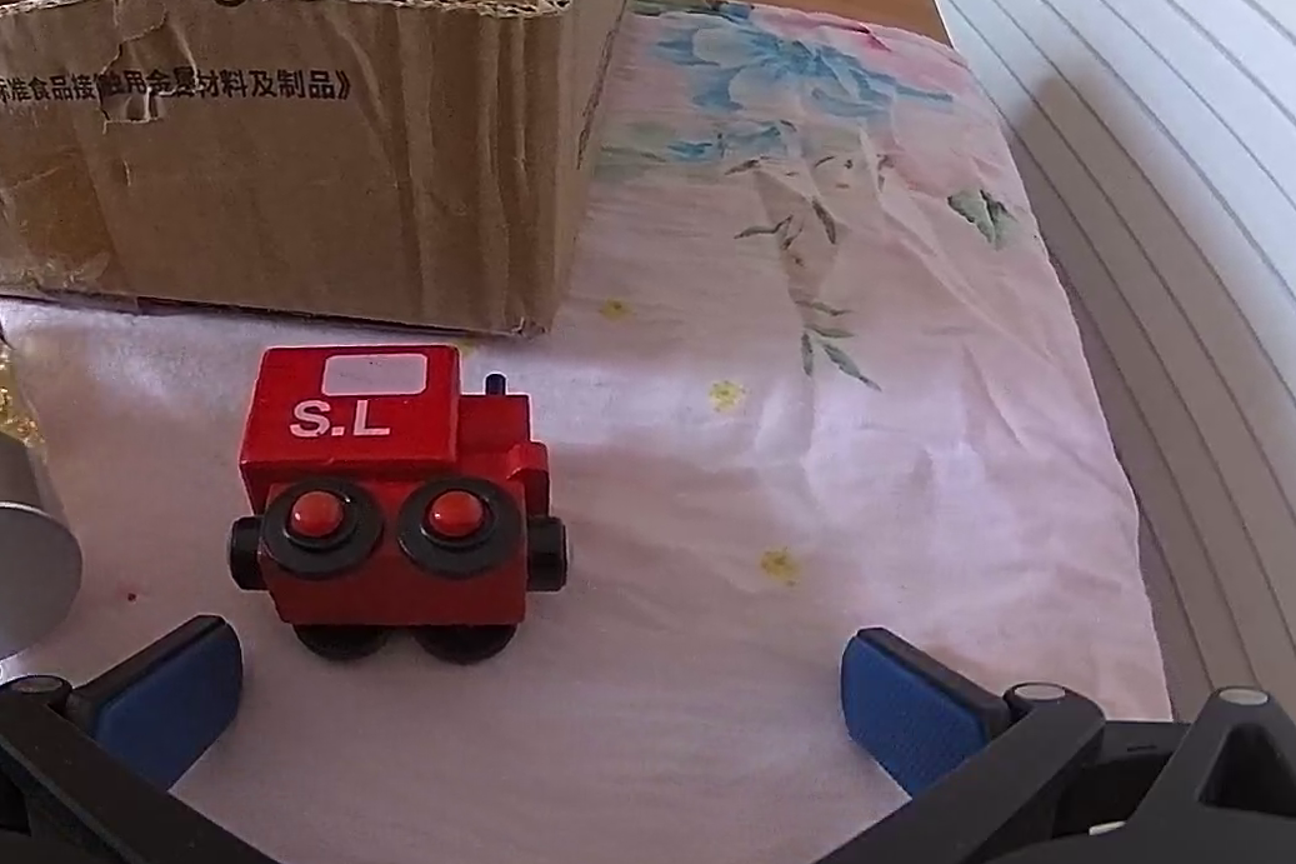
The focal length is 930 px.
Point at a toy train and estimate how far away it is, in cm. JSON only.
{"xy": [398, 493], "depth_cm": 14.4}
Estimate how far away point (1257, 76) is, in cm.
25.5
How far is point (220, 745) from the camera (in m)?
0.140
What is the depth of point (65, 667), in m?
0.147
